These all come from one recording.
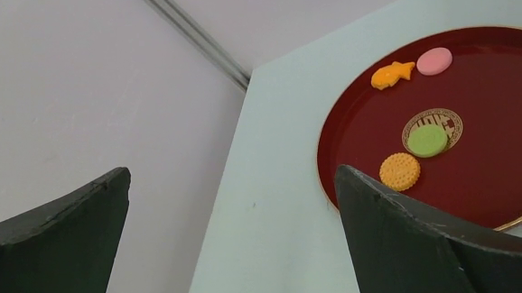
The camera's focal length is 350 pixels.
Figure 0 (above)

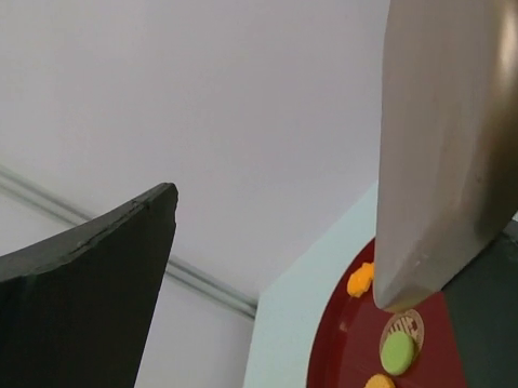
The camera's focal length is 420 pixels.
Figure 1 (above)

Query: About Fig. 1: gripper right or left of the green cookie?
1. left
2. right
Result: 1
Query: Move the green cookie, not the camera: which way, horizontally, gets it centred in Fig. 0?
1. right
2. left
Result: 2
